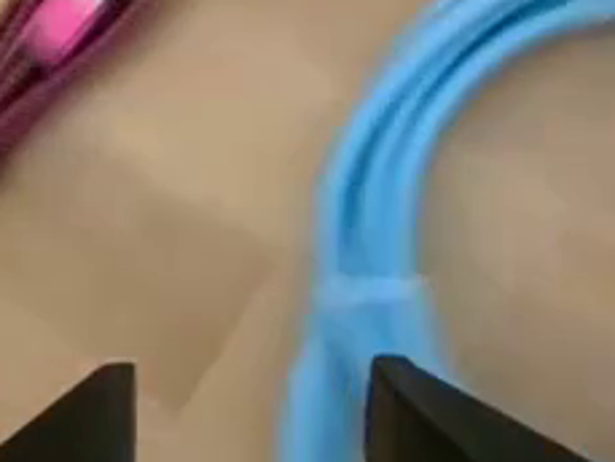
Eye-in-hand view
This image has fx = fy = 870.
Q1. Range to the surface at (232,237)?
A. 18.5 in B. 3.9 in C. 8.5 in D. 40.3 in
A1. C.

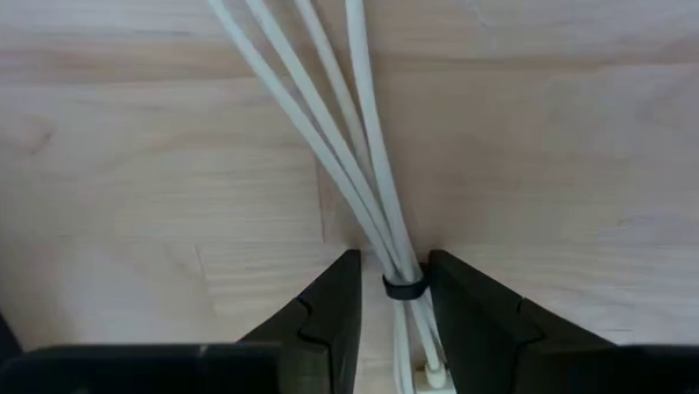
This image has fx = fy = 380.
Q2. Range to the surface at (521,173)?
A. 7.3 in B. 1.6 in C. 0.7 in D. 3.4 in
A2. D.

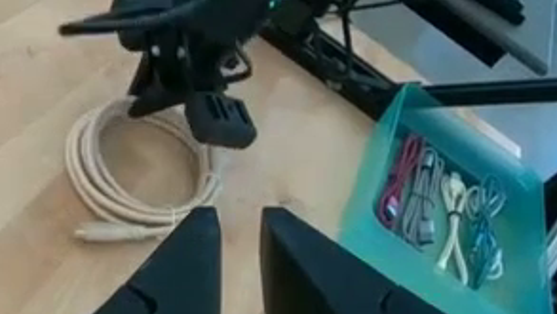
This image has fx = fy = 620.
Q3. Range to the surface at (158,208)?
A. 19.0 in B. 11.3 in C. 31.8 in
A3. A.

